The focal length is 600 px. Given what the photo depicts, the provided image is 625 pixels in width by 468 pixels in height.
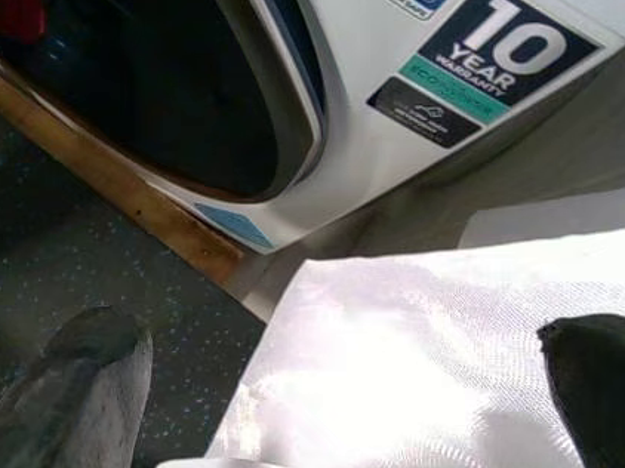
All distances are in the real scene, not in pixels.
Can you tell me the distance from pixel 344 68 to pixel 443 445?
179mm

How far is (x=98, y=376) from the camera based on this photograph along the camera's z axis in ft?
0.229

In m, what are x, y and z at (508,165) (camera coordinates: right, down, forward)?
(0.204, -0.071, 0.652)

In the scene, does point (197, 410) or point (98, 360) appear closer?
point (98, 360)

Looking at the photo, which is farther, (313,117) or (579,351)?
(313,117)

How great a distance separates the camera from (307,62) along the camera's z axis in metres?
0.269

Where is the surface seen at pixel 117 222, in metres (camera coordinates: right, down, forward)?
(-0.225, -0.013, 0.671)

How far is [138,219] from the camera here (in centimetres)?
73.9

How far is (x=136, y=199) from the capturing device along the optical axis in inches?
29.55

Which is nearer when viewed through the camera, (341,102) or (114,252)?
(341,102)

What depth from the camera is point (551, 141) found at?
0.610 metres

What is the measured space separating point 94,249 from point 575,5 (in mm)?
564

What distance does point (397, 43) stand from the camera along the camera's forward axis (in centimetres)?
26.0

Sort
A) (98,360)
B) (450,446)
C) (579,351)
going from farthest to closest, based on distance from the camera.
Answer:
(450,446) → (579,351) → (98,360)

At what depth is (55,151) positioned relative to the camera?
2.346 feet

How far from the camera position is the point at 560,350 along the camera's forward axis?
0.100m

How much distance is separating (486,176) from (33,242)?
0.509m

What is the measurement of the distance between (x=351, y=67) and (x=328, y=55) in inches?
0.48

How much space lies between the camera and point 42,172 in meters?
0.660

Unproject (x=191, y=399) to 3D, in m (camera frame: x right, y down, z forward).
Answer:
(-0.137, 0.188, 0.654)

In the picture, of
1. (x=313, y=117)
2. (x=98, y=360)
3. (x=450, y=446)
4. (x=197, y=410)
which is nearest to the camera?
(x=98, y=360)
